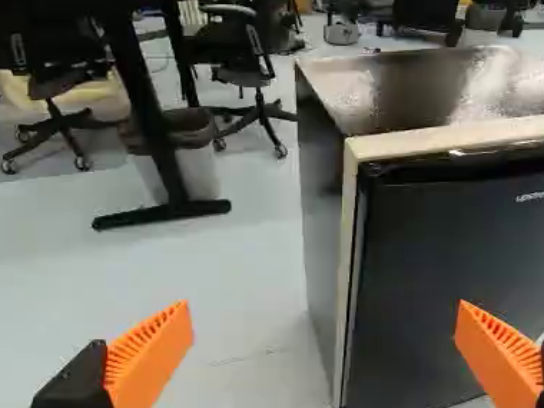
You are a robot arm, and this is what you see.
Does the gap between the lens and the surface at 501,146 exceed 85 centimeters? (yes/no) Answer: no
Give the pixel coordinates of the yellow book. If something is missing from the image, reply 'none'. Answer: none
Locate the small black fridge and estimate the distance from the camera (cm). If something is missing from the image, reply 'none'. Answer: 484,271, 46.9 centimeters
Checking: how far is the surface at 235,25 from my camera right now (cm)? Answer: 154.2
